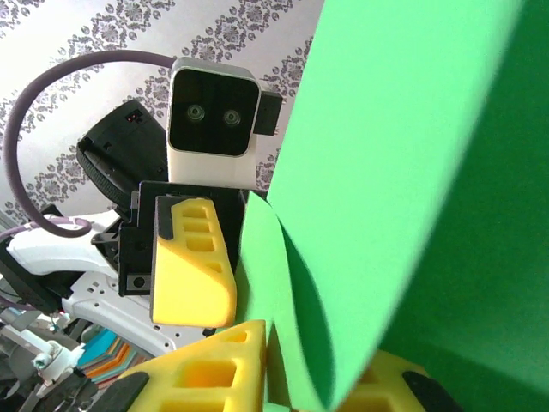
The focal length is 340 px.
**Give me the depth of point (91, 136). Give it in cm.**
Depth: 22.4 cm.

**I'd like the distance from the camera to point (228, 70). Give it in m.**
I'd estimate 0.173 m.

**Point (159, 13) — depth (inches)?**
About 22.8 in.

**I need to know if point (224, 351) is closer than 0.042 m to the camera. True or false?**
False

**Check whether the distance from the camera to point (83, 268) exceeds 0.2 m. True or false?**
True

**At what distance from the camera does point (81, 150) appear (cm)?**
Estimated at 22.9 cm.

